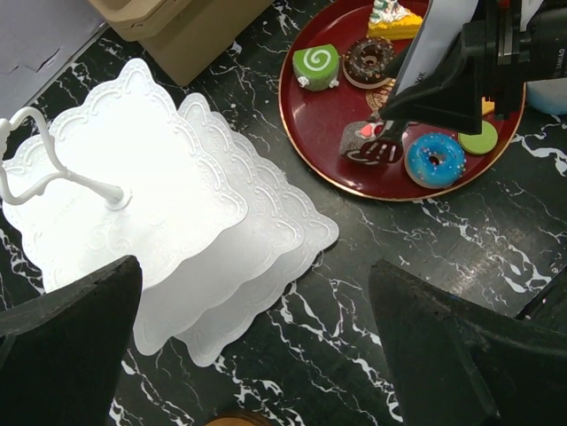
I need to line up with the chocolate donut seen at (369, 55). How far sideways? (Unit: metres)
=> 0.147 m right
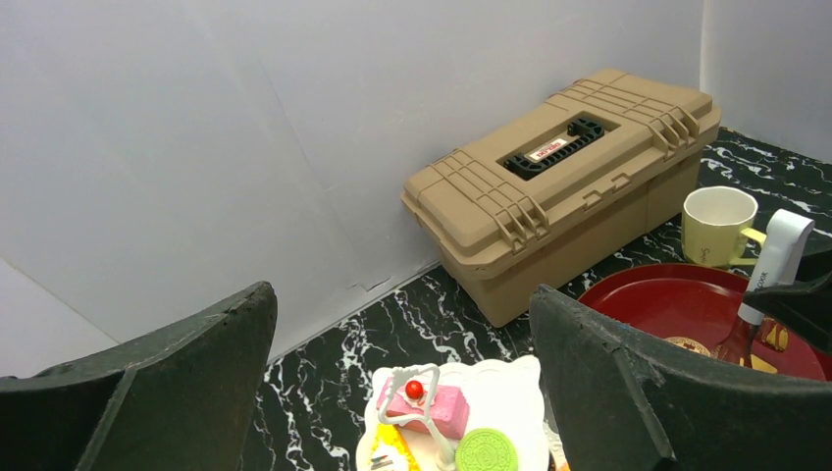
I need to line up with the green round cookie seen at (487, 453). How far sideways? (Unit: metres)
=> 0.059 m right
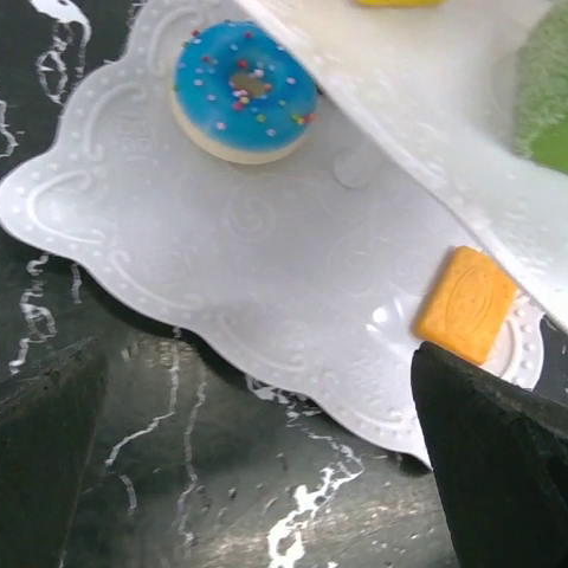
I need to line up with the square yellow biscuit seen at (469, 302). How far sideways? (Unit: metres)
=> 0.102 m right
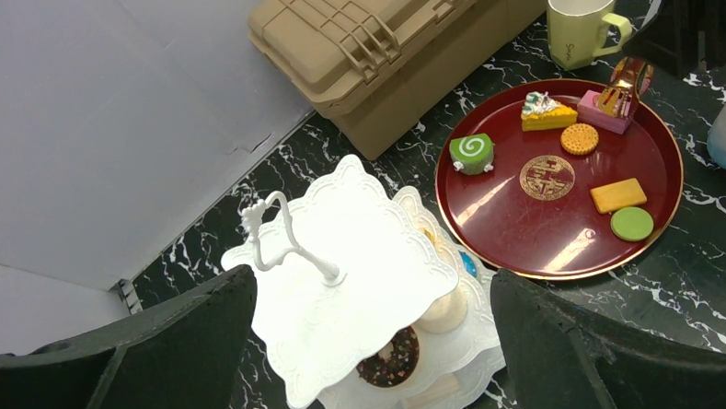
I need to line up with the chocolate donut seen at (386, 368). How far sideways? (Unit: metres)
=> 0.010 m right
